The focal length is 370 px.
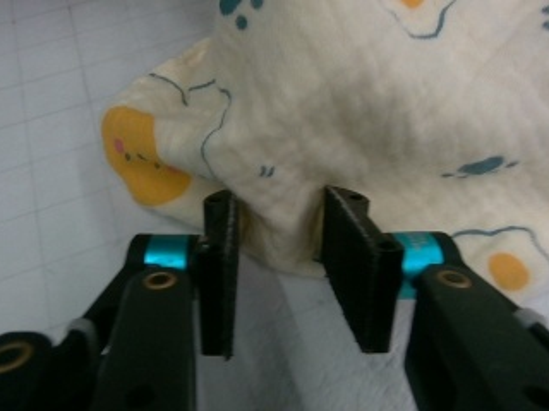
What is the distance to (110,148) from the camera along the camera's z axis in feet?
0.372

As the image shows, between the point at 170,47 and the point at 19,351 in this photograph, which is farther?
the point at 170,47

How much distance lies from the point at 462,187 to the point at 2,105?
0.523 ft

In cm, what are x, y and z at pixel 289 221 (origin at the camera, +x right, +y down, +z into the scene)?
(0.3, 0.4, 9.2)

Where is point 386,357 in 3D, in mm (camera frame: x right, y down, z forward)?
(30, 41, 102)

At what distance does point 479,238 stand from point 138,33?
0.480ft

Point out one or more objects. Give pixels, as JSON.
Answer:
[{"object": "cloth", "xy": [393, 103]}]

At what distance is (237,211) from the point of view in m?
0.087

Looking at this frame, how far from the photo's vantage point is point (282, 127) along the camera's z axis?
0.083 metres

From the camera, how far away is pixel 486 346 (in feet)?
0.175

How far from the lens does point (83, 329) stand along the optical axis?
59mm

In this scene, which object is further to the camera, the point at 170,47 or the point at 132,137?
the point at 170,47

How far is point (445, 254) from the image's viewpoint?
74mm

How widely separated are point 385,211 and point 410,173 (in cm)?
1.1

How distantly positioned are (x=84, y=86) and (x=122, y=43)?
0.026m

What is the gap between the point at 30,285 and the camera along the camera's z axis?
0.345 feet

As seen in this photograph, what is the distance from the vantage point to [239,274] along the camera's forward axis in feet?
0.351
